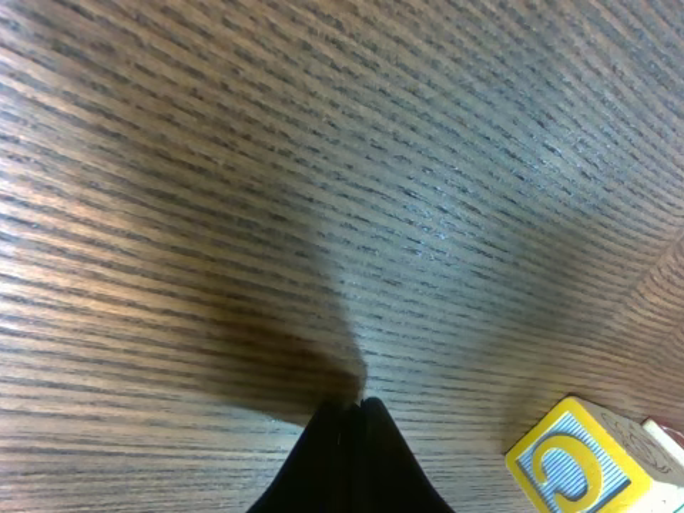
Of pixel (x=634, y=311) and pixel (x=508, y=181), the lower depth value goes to pixel (x=508, y=181).
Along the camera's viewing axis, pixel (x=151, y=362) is 7.6 centimeters out.
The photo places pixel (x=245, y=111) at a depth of 6.0 centimeters.
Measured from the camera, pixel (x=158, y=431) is 8.5 centimeters away.
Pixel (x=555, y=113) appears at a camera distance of 7.5 centimeters.
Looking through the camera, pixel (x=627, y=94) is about 7.8 centimeters away.
